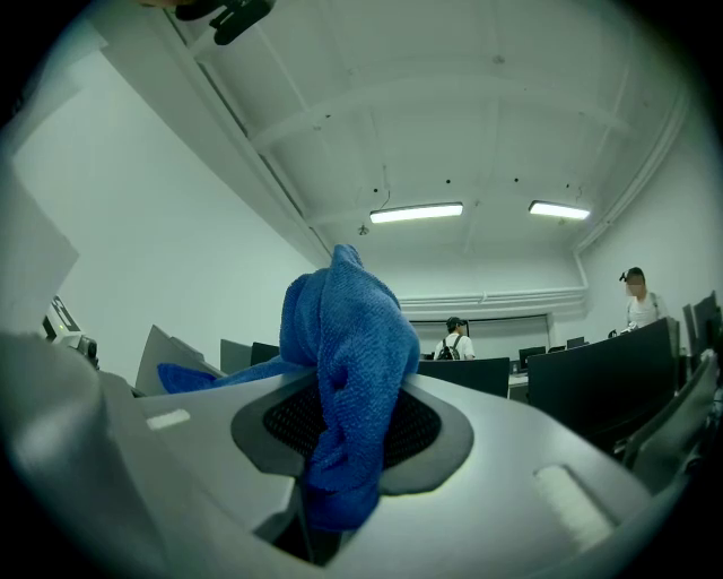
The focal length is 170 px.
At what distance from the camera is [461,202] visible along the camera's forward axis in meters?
1.776

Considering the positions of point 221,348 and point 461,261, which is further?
point 461,261

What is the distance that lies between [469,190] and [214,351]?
11.568 ft

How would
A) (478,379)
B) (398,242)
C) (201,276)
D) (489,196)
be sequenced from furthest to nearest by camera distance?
(398,242) → (489,196) → (201,276) → (478,379)

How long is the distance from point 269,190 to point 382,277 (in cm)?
242.0

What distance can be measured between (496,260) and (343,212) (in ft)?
9.242

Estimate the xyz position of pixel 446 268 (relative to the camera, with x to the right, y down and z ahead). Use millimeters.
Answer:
(1553, -276, 2886)

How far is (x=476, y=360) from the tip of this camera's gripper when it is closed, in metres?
0.356

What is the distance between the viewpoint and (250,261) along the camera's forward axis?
1609 millimetres

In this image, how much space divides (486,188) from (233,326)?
350.7cm

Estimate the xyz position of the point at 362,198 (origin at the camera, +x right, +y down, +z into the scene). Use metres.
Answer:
(0.021, -1.349, 2.534)

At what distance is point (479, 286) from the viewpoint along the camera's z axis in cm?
256.9

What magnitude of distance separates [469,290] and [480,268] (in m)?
0.469

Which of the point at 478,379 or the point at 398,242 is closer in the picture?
the point at 478,379

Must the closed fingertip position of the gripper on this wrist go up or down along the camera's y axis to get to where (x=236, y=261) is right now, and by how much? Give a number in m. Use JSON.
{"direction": "up", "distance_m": 0.268}

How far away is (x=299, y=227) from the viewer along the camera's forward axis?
2796mm

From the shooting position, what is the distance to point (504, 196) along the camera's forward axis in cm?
193.8

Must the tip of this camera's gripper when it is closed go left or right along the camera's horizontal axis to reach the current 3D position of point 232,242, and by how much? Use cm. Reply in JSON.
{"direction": "left", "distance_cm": 123.6}

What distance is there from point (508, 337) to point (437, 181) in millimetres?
2855

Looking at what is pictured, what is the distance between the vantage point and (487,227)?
8.083 feet

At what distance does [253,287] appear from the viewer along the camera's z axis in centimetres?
162.4

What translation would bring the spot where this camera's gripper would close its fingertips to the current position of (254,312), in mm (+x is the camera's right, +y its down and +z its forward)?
(-1097, 248, 1495)

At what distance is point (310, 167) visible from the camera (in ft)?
6.983

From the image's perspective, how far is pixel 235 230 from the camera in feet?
4.732

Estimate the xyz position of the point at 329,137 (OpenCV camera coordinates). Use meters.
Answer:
(-0.388, -1.808, 1.711)

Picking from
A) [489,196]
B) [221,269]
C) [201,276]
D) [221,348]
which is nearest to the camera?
[221,348]

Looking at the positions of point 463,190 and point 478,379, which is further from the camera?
point 463,190
